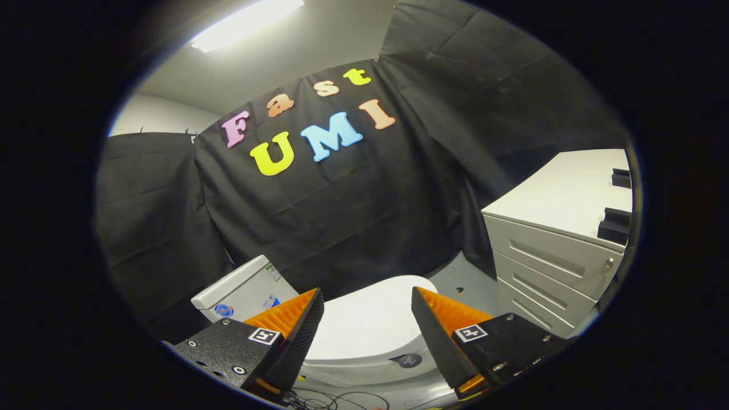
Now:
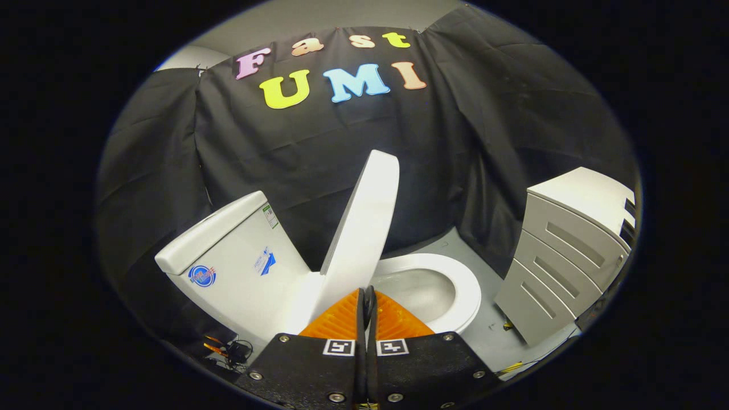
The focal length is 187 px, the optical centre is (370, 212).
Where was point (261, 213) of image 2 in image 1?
[265, 271]
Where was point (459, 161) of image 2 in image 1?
[447, 187]
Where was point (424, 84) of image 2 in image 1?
[393, 119]
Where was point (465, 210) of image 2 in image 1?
[465, 233]
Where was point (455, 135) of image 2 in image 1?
[436, 163]
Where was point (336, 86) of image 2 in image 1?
[314, 144]
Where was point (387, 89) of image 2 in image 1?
[360, 135]
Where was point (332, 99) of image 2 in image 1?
[314, 158]
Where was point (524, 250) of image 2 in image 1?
[501, 268]
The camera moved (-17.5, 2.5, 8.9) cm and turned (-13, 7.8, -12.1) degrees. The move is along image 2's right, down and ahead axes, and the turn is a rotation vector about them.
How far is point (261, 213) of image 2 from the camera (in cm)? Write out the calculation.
Same point in image 1: (265, 271)
Lens distortion: too large to triangulate
Depth by eye ≈ 40.7 cm
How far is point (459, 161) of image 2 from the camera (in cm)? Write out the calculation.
Same point in image 1: (447, 187)
Lens distortion: too large to triangulate
Depth by eye ≈ 113.2 cm
